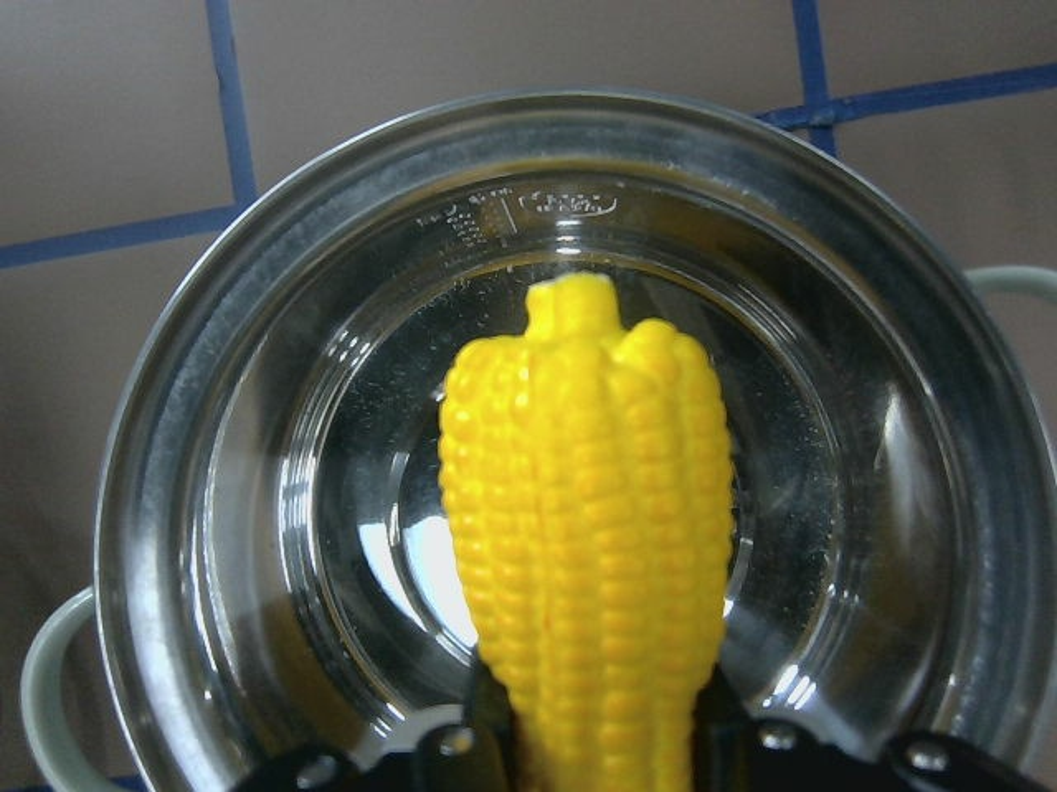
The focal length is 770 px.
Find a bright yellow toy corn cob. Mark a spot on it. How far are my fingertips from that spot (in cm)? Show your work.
Where the fingertips would meet: at (588, 672), depth ≈ 16.0 cm
Bright yellow toy corn cob: at (585, 444), depth ≈ 11.1 cm
Forward = object depth − fingertip depth = 11.1 − 16.0 = -4.9 cm
Right of the fingertips ≈ -0.4 cm
Down from the fingertips ≈ -5.1 cm
Distance = √(forward² + right² + down²) = √((-4.9)² + (-0.4)² + (-5.1)²) = 7.1 cm
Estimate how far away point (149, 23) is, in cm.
32.5
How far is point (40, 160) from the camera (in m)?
0.32
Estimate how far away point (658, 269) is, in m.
0.24
